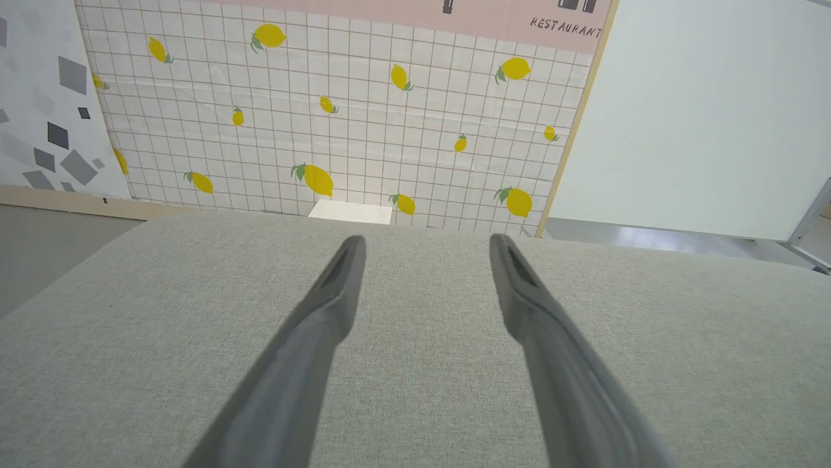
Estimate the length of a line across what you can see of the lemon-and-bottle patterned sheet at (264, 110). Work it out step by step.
Physical size ≈ 123.9 cm
Edge pixels: (100, 95), (564, 140)
Size in pixels = √((564 - 100)² + (140 - 95)²) = 466 px
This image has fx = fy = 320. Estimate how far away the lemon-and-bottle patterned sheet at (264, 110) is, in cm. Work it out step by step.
Distance from the camera = focal length · physical size / size in pixels = 320 · 123.9 / 466 = 85.1 cm
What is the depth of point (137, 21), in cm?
72.0
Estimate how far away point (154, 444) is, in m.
0.177
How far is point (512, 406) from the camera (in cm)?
21.7
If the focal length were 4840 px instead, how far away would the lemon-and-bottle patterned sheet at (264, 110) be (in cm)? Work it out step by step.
Distance from the camera = focal length · physical size / size in pixels = 4840 · 123.9 / 466 = 1286.9 cm
